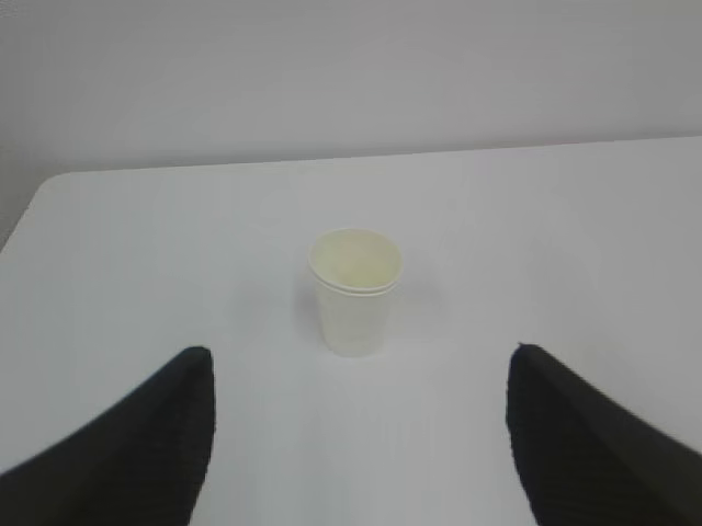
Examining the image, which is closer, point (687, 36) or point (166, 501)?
point (166, 501)

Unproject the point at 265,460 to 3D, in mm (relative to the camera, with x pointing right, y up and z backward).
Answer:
(-58, -148, -371)

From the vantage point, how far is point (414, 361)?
44.1 centimetres

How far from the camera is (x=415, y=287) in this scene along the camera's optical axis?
1.660 feet

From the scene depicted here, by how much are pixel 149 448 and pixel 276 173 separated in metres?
0.58

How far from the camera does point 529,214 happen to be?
0.60 metres

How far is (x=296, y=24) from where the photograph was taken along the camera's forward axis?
58.5cm

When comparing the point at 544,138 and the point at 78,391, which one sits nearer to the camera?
the point at 78,391

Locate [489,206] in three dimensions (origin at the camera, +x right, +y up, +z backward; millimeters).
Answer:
(156, 44, -607)

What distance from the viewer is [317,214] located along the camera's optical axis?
0.59m

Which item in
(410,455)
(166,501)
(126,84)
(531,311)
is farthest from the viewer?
(126,84)

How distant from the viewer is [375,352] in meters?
0.45

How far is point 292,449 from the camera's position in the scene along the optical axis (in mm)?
379

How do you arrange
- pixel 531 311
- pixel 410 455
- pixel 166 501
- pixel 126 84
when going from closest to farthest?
pixel 166 501 < pixel 410 455 < pixel 531 311 < pixel 126 84

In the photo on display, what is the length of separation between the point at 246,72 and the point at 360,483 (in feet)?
1.49

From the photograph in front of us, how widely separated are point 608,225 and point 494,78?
8.65 inches

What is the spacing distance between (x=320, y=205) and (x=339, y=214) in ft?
0.09

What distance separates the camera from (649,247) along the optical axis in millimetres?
556

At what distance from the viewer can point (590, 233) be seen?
1.878ft

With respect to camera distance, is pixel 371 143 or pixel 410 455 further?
pixel 371 143

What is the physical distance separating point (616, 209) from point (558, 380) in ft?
1.88

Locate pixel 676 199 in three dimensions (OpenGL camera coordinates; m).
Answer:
(0.371, 0.052, -0.622)

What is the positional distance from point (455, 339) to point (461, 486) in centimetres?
12.8
